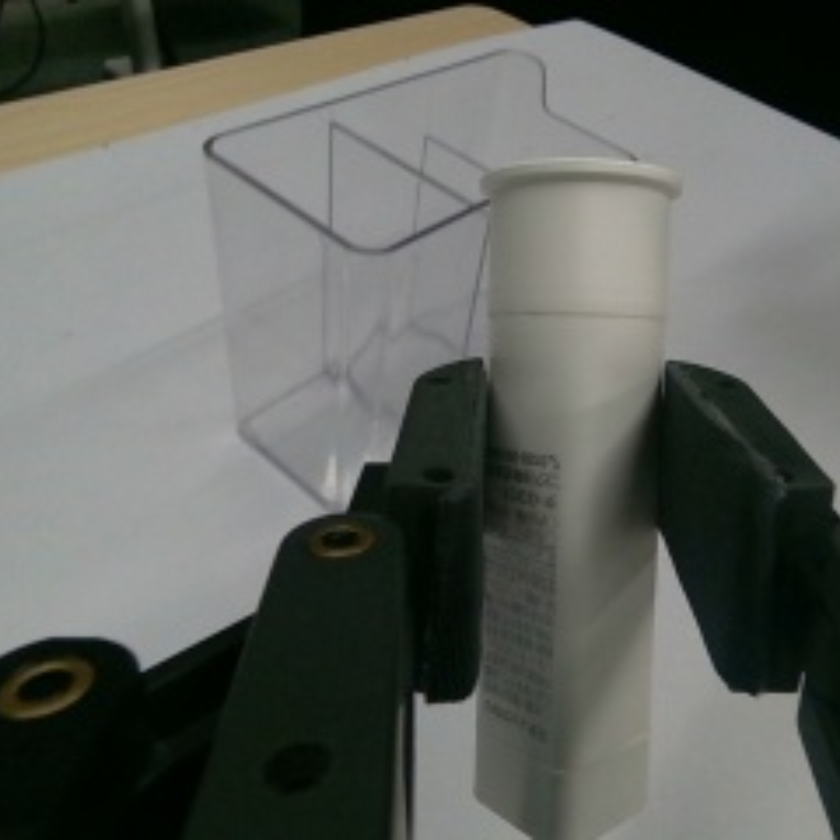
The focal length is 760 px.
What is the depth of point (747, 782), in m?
0.204
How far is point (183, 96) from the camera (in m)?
0.442
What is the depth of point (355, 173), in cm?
21.6
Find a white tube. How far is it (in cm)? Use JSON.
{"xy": [579, 208], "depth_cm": 9.0}
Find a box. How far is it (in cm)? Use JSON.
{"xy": [344, 183], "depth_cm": 22.0}
